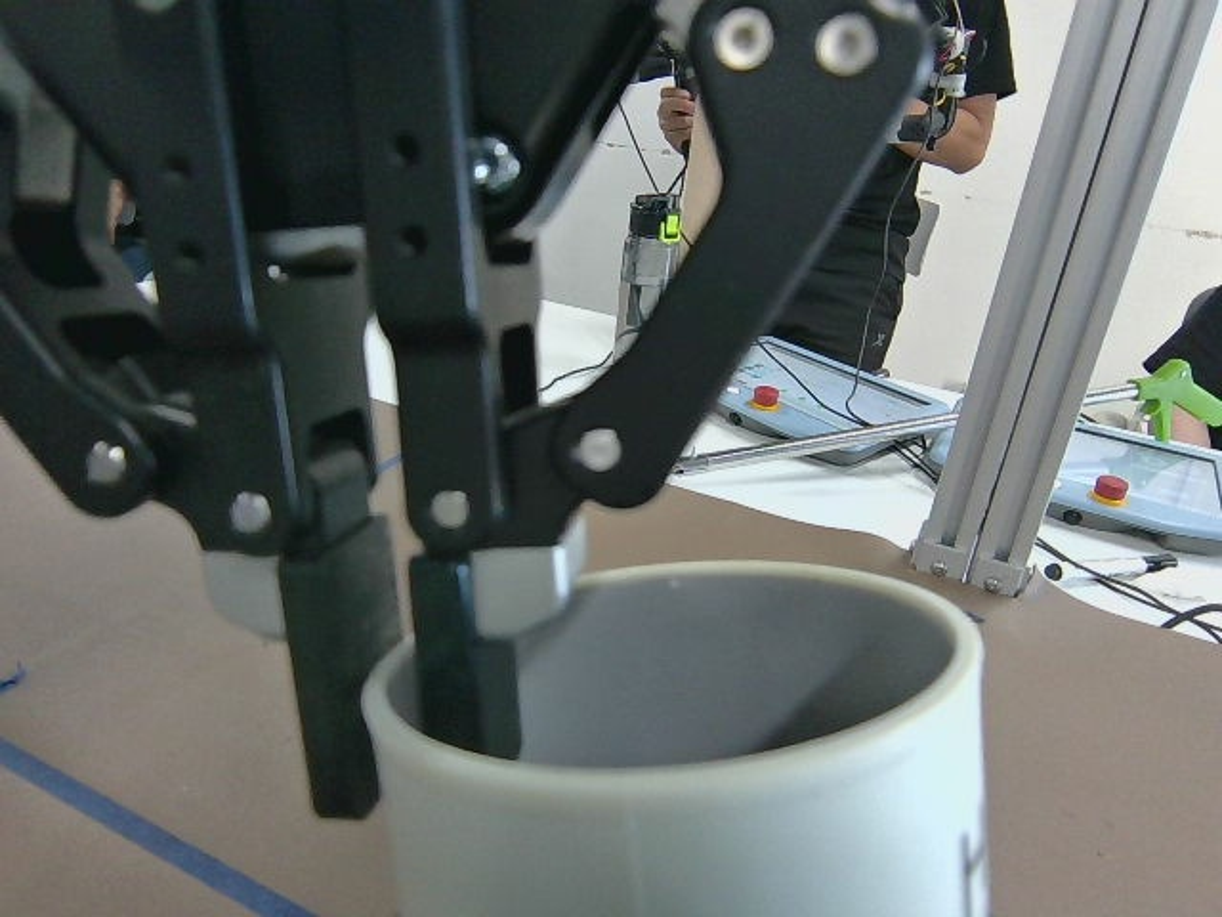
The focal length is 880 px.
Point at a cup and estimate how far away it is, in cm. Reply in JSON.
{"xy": [753, 734], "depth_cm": 15.8}
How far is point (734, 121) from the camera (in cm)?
9.1
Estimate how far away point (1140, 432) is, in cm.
107.8
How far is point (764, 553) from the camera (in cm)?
58.0
